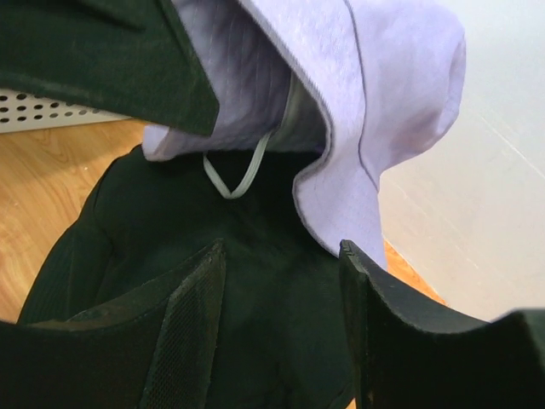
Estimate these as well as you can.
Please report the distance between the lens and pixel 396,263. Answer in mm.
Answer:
Maybe 563 mm.
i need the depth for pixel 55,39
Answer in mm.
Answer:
Around 84 mm.
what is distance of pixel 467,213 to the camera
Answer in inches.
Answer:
Looks like 19.1 in.
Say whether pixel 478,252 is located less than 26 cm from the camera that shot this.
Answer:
nope
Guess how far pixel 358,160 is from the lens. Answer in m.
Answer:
About 0.163 m.
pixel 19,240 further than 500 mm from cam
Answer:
nope
